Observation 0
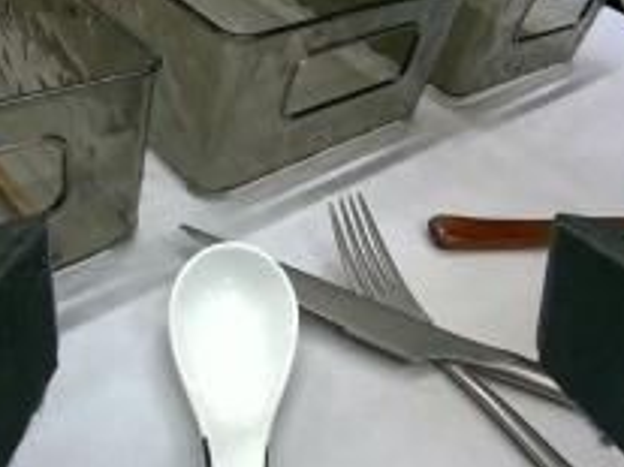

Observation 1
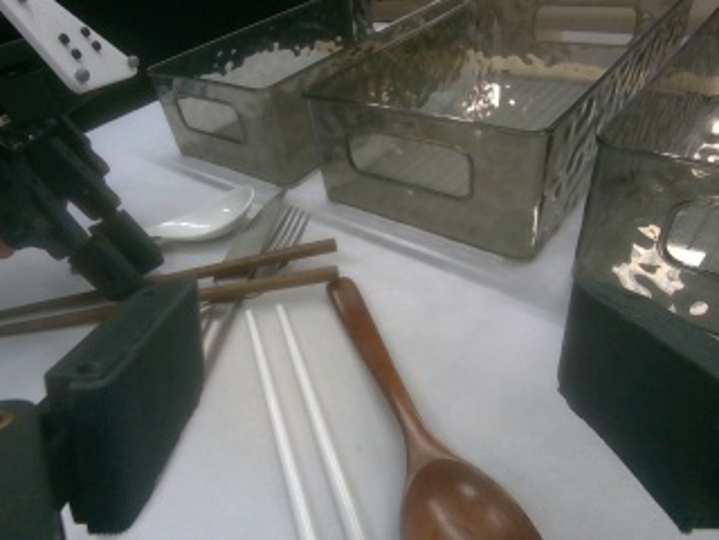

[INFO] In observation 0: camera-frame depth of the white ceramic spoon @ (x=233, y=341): 21.4 cm
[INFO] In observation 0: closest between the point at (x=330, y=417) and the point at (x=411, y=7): the point at (x=330, y=417)
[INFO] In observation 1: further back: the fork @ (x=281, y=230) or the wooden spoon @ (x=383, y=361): the fork
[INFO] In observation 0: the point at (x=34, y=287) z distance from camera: 8.3 cm
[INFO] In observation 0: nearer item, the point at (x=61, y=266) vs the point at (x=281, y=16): the point at (x=61, y=266)
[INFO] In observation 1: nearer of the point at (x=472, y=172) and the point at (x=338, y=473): the point at (x=338, y=473)
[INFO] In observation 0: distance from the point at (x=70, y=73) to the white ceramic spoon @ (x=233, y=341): 12.0 cm
